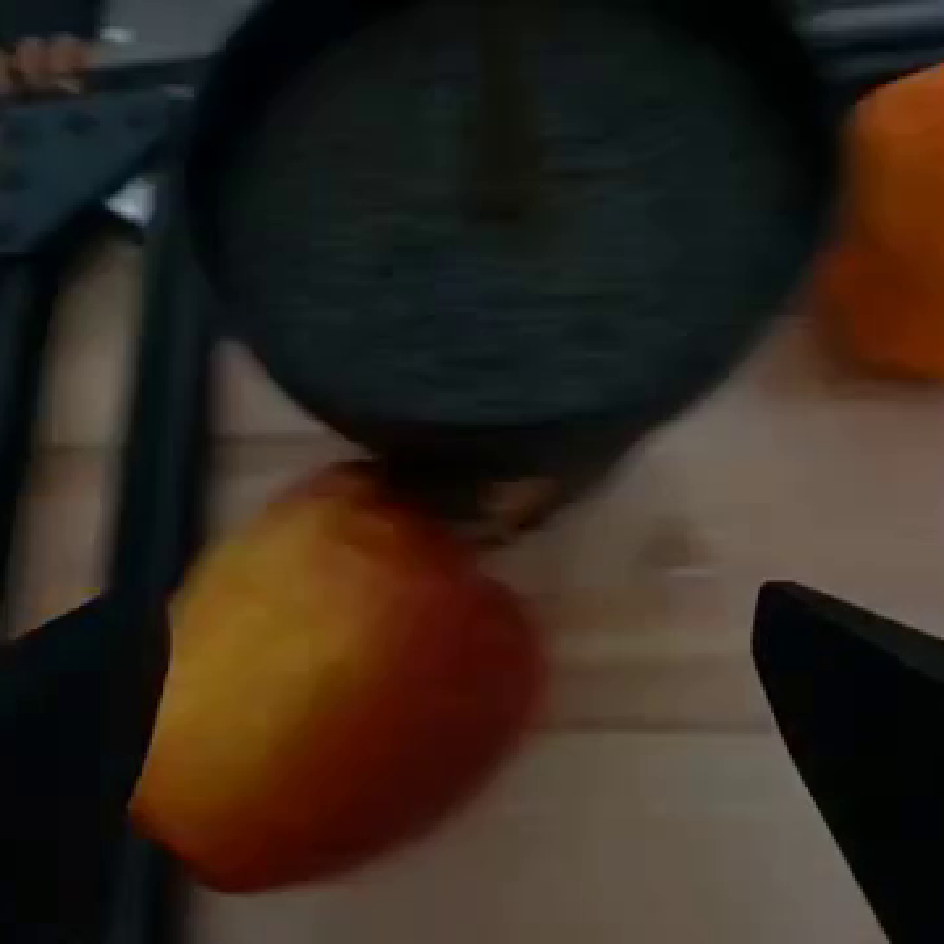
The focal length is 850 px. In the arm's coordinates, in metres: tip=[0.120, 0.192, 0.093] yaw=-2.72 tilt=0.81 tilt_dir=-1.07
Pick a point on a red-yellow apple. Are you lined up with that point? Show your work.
Red-yellow apple: pixel (329, 688)
Spot straight below the gripper: (481, 719)
Error right in the image ≈ -0.028 m
Error up in the image ≈ 0.004 m
Image right, in the arm's axes = (cos(yaw), sin(yaw)) = (cos(-2.72), sin(-2.72)) = (-0.912, -0.409)
Image up, in the arm's axes = (-sin(yaw), cos(yaw)) = (0.409, -0.912)
Move = error right × image right + error up × image up = -0.028 × (-0.912, -0.409) + 0.004 × (0.409, -0.912) = (0.027, 0.008) m
New position = tip + move = (0.120, 0.192) + (0.027, 0.008) = (0.147, 0.200) m
Distance to move = √(0.027² + 0.008²) = 0.028 m
Lined up (within 0.02 m)? 0.028 ≥ 0.02, so no
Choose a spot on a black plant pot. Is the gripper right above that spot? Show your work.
Black plant pot: pixel (499, 224)
Spot straight below the gripper: (481, 719)
Error right in the image ≈ 0.007 m
Error up in the image ≈ 0.084 m
Image right, in the arm's axes = (cos(yaw), sin(yaw)) = (cos(-2.72), sin(-2.72)) = (-0.912, -0.409)
Image up, in the arm's axes = (-sin(yaw), cos(yaw)) = (0.409, -0.912)
Move = error right × image right + error up × image up = 0.007 × (-0.912, -0.409) + 0.084 × (0.409, -0.912) = (0.028, -0.079) m
New position = tip + move = (0.120, 0.192) + (0.028, -0.079) = (0.148, 0.113) m
Distance to move = √(0.028² + (-0.079)²) = 0.084 m
Lined up (within 0.02 m)? 0.084 ≥ 0.02, so no
